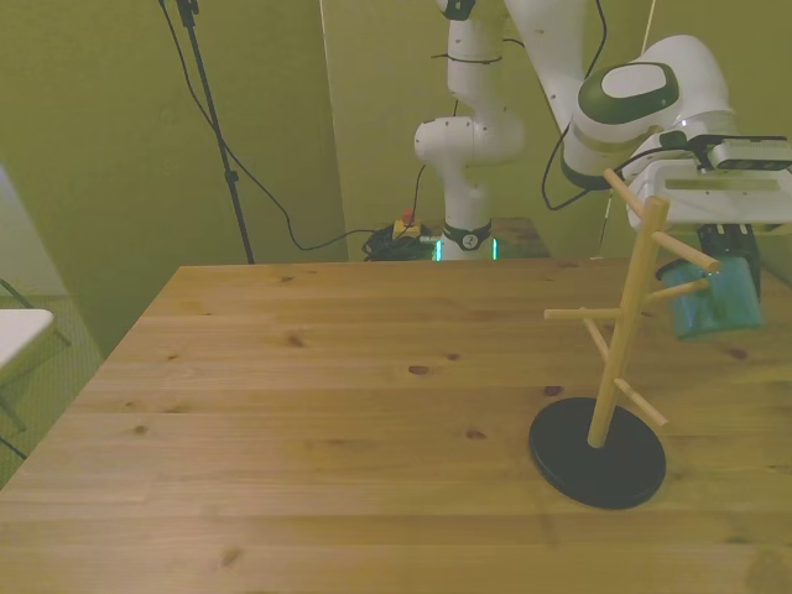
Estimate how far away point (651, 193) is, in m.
0.52
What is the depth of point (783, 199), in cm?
53.9
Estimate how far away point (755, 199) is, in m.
0.54
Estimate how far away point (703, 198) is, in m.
0.53
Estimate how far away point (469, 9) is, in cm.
81.3
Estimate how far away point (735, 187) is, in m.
0.54
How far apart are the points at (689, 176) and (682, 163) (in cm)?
1.8
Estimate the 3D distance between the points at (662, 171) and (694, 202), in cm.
4.8
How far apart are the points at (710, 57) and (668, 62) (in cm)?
4.8
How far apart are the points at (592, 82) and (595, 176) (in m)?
0.13
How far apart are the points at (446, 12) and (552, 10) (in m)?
0.23
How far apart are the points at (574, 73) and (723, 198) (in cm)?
30.9
